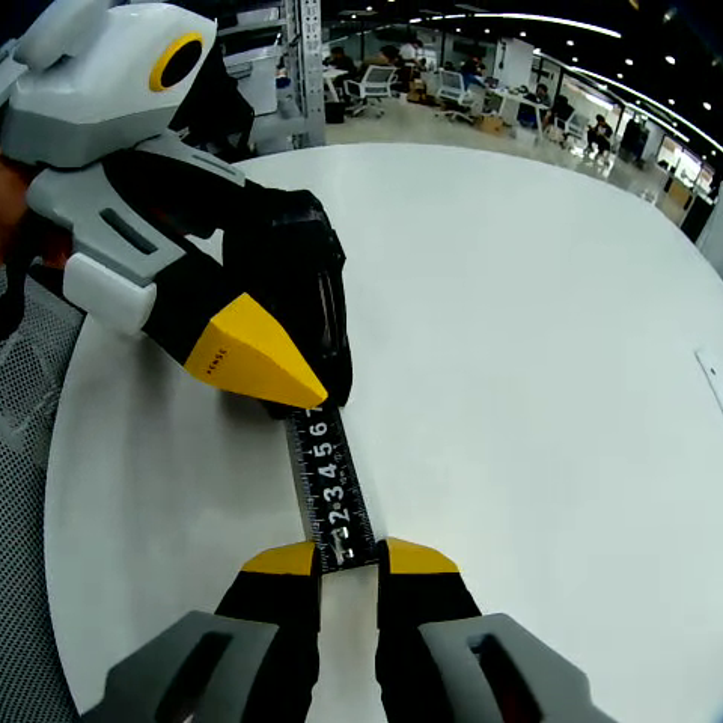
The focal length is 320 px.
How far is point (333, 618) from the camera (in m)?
0.111
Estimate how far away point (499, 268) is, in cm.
21.8
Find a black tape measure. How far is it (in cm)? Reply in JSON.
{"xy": [327, 485], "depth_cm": 11.8}
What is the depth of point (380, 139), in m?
2.381
